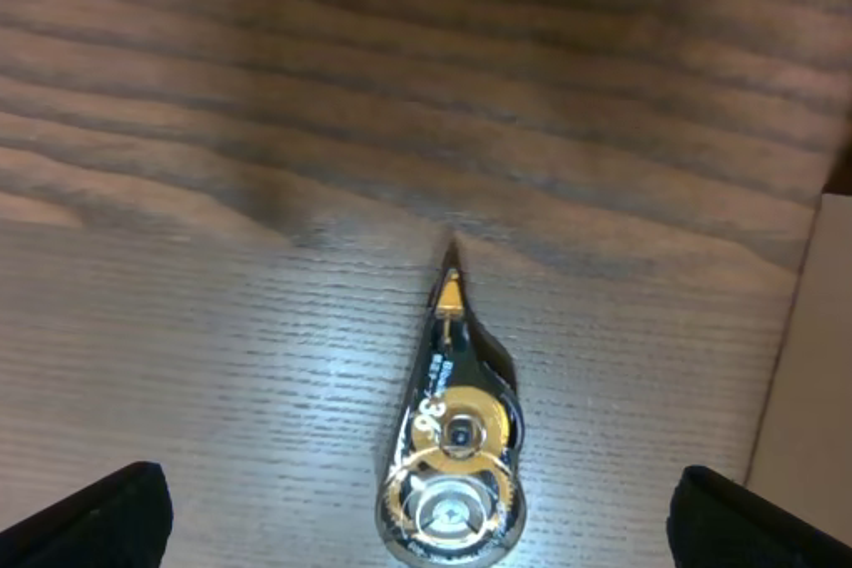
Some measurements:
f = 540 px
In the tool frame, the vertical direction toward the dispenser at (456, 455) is down.
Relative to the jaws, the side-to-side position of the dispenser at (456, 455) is 13 millimetres right.
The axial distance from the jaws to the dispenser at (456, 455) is 53 millimetres.
